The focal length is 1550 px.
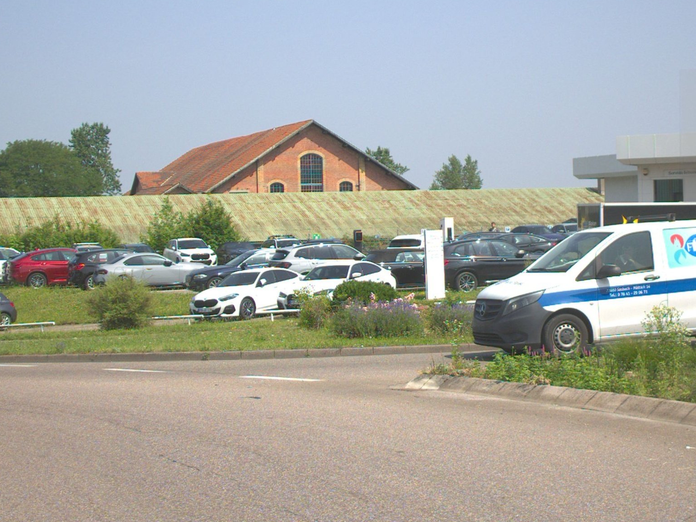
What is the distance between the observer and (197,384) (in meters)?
18.1

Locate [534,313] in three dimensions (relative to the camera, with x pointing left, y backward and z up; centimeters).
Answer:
(-256, -2123, -72)

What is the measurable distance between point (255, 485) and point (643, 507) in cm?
250

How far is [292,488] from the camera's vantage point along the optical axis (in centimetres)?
987

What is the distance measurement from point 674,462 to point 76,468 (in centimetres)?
426

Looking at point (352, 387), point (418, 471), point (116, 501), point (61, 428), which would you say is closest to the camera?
point (116, 501)

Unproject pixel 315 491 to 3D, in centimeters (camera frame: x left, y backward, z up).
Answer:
(20, -982, -145)

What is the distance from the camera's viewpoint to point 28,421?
14203mm

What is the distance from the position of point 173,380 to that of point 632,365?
5732mm

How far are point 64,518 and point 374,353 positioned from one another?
15.1 metres

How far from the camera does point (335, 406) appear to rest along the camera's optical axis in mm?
15402

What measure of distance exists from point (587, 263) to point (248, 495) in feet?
40.4

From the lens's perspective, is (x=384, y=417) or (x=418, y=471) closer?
(x=418, y=471)

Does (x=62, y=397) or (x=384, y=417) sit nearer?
(x=384, y=417)

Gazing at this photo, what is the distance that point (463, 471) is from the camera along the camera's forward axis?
1074 cm

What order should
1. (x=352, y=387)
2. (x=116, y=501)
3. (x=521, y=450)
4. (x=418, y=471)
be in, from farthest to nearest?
(x=352, y=387) → (x=521, y=450) → (x=418, y=471) → (x=116, y=501)

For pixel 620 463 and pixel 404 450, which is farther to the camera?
pixel 404 450

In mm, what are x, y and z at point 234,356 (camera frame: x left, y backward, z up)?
(1744, -23756, -1462)

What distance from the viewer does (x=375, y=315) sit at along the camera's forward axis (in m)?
25.9

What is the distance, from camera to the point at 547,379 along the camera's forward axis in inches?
630

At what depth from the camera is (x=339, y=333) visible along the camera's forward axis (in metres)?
27.2

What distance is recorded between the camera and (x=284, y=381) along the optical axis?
726 inches

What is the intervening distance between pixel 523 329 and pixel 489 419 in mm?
7325
